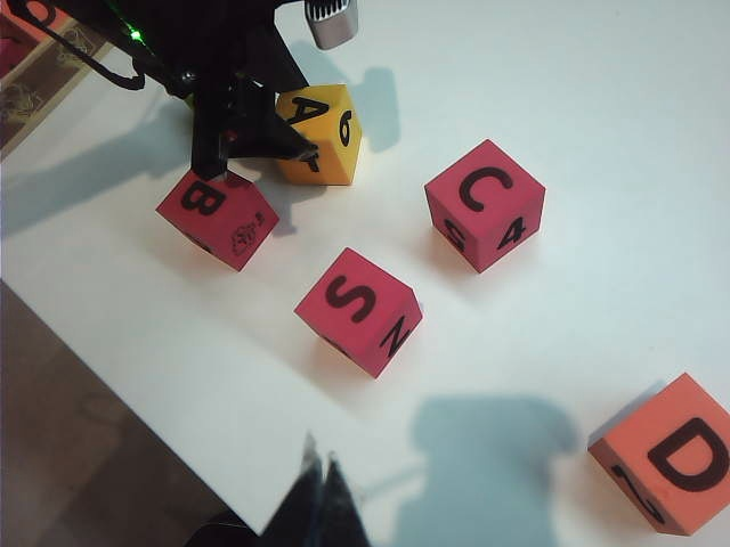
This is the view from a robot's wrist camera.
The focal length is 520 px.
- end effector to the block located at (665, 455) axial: 0.097 m.
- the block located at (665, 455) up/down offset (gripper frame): Down: 0.111 m.
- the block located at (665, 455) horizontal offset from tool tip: Right: 0.139 m.
